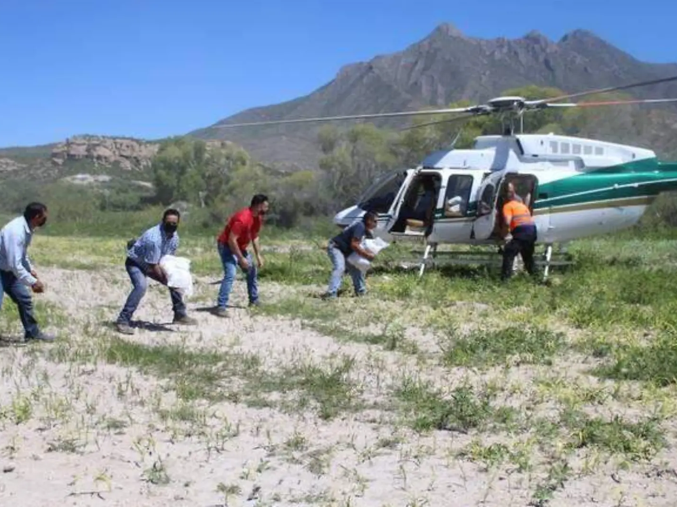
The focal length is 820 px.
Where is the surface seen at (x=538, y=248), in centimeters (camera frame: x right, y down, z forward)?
(424, -11, 1720)

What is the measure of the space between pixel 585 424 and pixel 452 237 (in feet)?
27.8

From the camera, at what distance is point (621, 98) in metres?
60.7

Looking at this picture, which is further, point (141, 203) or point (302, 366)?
point (141, 203)

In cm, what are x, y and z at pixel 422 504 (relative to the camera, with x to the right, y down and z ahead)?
(47, 140, 455)

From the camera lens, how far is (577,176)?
46.1 ft

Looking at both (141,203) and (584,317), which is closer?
(584,317)

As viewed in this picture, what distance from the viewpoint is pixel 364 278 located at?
12.9 metres

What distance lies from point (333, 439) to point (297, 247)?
629 inches

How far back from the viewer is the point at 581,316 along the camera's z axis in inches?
390

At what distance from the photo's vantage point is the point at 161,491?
15.9 ft

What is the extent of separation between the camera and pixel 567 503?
4506mm

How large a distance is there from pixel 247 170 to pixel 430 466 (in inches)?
1367

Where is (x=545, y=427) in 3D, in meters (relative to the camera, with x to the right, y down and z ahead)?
(1.46, 1.23, 5.73)

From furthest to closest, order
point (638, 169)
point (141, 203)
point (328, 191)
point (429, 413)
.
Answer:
point (141, 203) → point (328, 191) → point (638, 169) → point (429, 413)

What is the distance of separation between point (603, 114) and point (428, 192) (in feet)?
90.1

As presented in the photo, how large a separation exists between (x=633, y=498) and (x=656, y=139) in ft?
195

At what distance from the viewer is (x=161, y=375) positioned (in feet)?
24.4

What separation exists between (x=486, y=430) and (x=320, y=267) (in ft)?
33.0

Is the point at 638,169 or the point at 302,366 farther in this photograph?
the point at 638,169

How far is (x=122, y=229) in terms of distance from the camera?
96.7 feet

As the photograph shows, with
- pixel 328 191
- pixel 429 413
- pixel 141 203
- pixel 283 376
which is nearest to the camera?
pixel 429 413

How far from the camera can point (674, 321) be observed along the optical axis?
9304 millimetres
